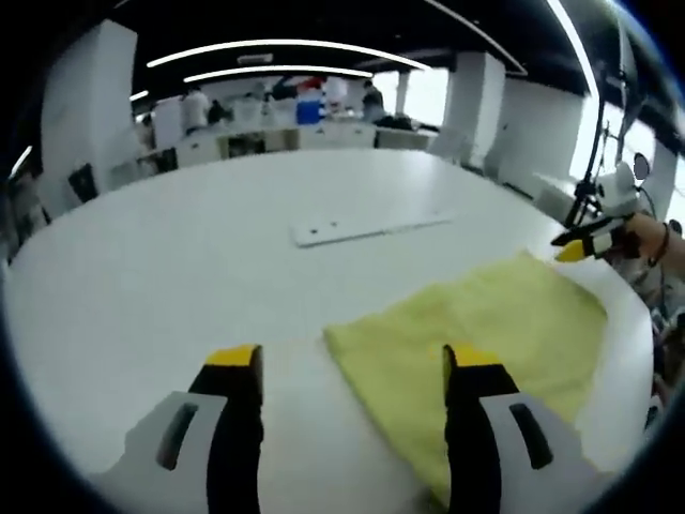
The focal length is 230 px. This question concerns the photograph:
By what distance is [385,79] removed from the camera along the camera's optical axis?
16.027 feet

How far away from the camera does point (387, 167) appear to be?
0.64 metres

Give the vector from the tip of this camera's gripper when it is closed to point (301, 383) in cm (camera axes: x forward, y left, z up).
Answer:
(1.8, 3.3, -4.4)

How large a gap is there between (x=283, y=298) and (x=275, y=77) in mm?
6891

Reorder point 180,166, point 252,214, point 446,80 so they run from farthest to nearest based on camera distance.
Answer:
point 446,80
point 180,166
point 252,214

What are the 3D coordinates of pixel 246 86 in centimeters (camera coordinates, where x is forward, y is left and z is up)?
(451.7, 285.9, 452.5)

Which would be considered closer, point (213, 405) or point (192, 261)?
point (213, 405)

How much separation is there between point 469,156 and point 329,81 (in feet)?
13.60

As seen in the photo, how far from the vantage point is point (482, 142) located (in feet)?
11.16

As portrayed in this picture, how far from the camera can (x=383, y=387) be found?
14.1 cm

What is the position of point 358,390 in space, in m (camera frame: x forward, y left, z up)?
(0.139, -0.005, -0.097)

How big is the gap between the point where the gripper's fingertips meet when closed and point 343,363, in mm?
46

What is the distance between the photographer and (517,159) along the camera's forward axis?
333.7 cm

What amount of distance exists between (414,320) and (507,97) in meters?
5.34

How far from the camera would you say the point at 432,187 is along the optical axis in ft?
1.72

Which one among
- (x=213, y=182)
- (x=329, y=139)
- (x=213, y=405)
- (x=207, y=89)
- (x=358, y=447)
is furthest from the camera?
(x=207, y=89)

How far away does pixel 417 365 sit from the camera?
156 millimetres

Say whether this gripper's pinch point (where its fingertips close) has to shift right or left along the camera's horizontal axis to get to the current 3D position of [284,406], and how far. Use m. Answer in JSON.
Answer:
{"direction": "left", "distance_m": 0.044}

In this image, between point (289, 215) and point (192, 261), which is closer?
point (192, 261)

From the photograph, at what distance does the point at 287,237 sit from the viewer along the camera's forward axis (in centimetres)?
29.5

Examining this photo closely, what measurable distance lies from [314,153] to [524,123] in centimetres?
467.2

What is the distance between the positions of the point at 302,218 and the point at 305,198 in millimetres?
80

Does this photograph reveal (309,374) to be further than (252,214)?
No

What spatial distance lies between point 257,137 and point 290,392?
4.51 metres

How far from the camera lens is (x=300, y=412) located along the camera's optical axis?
123mm

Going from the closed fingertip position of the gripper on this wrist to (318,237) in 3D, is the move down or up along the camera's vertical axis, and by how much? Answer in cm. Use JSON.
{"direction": "up", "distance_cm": 7.0}

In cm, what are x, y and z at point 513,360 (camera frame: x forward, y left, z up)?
(15.1, -14.8, -9.9)
